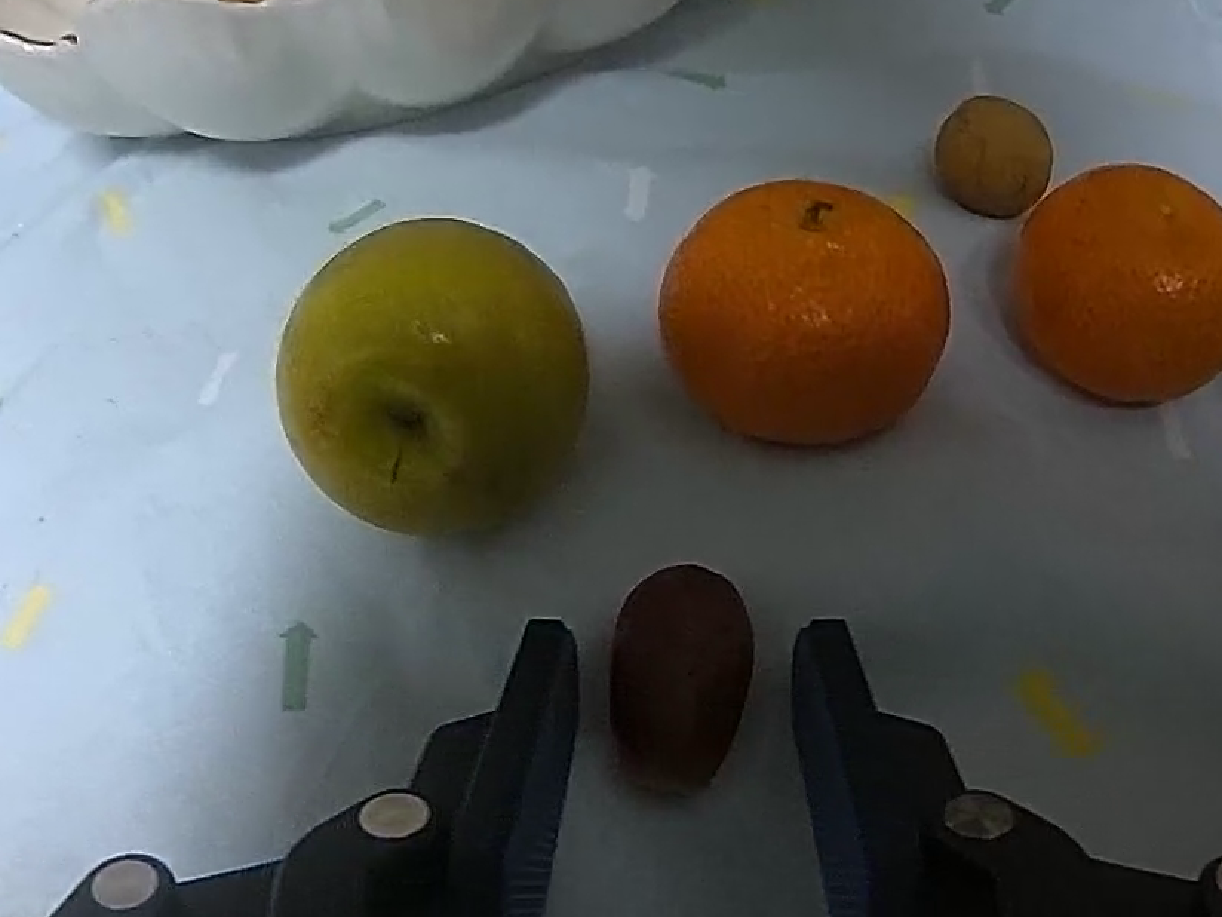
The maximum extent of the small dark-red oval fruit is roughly 0.031 m.
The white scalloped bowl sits 0.172 m from the camera.
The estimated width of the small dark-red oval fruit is 0.019 m.
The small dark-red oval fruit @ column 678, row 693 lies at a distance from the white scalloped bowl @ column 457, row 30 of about 0.137 m.
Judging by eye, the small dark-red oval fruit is 0.112 m from the camera.
